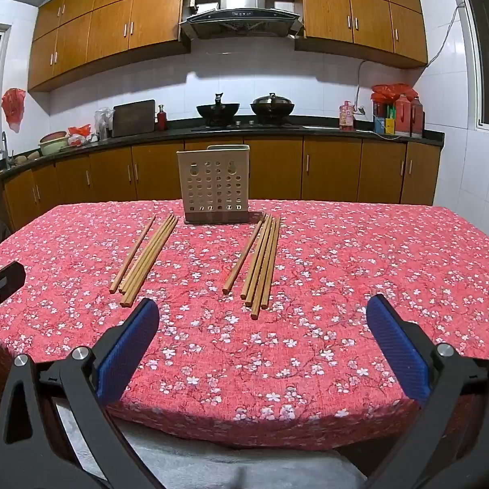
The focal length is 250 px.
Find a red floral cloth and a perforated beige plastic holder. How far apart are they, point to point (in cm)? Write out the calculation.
Red floral cloth: pixel (305, 375), depth ≈ 18.8 cm
Perforated beige plastic holder: pixel (215, 173), depth ≈ 44.1 cm
Offset in the image plane ≈ 25.8 cm
Depth offset = 44.1 - 18.8 = 25.3 cm
Total distance = sqrt(offset in the image plane^2 + depth offset^2) = sqrt(25.8^2 + 25.3^2) = 36.1 cm
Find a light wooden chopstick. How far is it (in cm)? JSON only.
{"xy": [231, 279], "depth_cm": 30.7}
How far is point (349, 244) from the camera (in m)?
0.400
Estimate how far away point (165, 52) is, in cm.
155.7
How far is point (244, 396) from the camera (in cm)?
16.8
